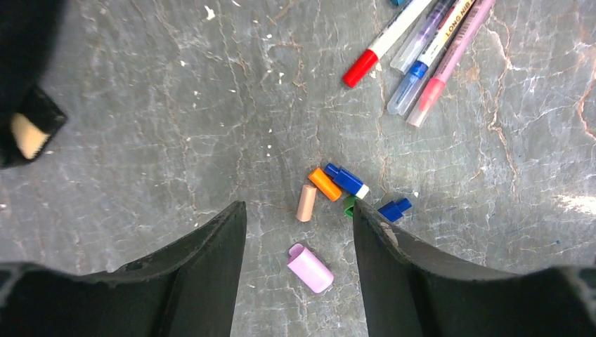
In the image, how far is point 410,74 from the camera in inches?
9.16

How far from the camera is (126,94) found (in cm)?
26.3

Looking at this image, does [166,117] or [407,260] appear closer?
[407,260]

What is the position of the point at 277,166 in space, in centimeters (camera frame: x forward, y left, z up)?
(26.5, 2.2, 0.3)

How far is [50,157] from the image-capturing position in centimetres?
28.1

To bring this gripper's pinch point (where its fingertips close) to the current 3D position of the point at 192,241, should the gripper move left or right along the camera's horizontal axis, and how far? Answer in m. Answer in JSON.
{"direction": "left", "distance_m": 0.032}

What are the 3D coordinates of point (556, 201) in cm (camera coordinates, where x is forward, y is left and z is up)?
(25.2, -21.2, -2.7)

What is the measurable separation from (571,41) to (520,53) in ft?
0.117

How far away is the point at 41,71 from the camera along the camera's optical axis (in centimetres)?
26.1

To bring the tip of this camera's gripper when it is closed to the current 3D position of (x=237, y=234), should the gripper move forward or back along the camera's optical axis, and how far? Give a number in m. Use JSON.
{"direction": "back", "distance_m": 0.022}

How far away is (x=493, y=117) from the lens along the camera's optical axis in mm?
242

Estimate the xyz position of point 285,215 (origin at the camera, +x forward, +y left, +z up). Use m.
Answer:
(0.273, 0.015, -0.041)

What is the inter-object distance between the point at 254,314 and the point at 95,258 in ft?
0.546

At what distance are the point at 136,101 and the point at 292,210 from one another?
6.56 inches

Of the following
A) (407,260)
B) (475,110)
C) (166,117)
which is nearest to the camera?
(407,260)

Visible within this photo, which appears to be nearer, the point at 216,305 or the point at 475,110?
the point at 216,305

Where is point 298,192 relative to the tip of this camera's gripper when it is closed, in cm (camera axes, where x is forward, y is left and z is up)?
(11.9, 0.2, -0.2)

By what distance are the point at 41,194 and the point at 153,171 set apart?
118mm

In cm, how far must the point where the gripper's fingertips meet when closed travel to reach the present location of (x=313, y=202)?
11.5

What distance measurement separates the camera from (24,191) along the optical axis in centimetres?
29.0

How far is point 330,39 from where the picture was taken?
0.790 feet

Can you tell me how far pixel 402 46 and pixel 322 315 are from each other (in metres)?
0.249

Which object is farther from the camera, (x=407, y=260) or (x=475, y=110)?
(x=475, y=110)

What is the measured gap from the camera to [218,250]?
97 mm

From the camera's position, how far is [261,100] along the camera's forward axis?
0.836ft

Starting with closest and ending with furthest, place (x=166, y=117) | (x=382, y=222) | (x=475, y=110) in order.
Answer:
(x=382, y=222)
(x=475, y=110)
(x=166, y=117)

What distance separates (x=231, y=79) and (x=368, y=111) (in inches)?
4.61
